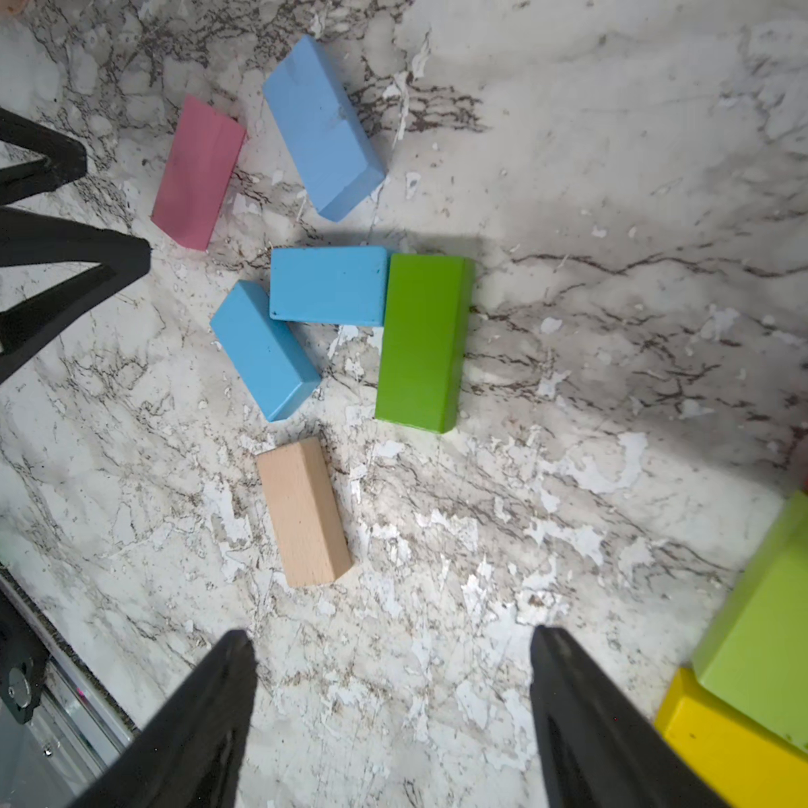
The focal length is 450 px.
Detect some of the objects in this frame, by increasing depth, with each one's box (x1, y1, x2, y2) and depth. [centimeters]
- green block: [376, 255, 473, 433], 16.6 cm
- blue block: [263, 36, 386, 222], 17.9 cm
- blue block: [270, 246, 389, 327], 18.2 cm
- beige wooden block: [257, 436, 352, 586], 20.2 cm
- blue block: [211, 281, 321, 422], 20.4 cm
- pink block: [151, 95, 246, 250], 21.1 cm

